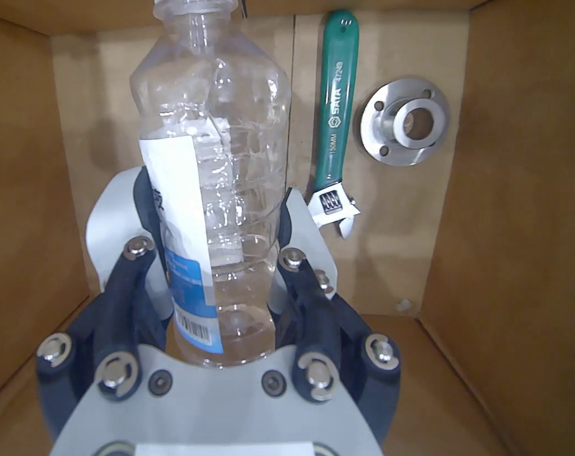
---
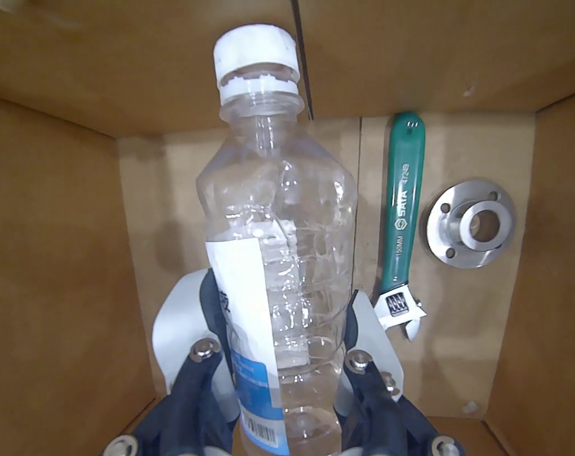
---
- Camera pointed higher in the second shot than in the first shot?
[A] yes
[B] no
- [A] yes
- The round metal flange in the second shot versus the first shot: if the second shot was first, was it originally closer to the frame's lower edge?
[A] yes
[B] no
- [A] yes
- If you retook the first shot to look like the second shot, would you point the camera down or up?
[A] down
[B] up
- [B] up
